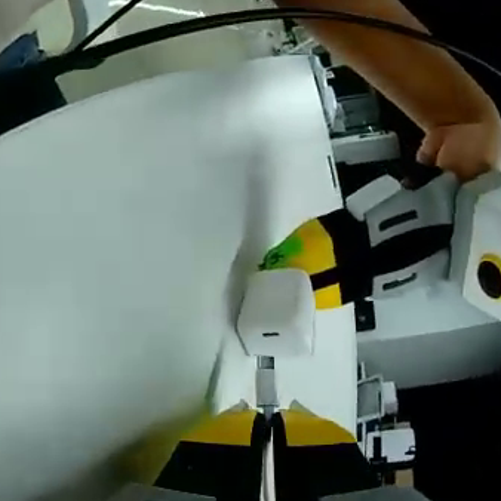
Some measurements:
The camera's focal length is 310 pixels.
Prompt: Give me the width of the adapter, please.
Response: Approximately 3.7 cm.

Prompt: Give me the range from the camera to the plug.
Response: Approximately 12.4 cm.

Prompt: dist the plug at x=264, y=383 to the adapter at x=276, y=313?
Response: Approximately 3.6 cm.

